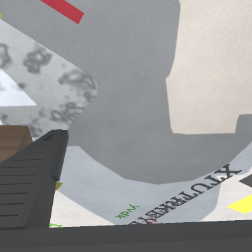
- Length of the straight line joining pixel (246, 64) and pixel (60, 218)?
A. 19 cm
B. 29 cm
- A
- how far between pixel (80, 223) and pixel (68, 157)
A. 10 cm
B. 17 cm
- A
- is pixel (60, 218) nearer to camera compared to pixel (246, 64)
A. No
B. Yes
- A
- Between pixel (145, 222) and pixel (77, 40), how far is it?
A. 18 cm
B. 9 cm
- A
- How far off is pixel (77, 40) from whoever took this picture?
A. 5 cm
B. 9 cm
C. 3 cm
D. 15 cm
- B
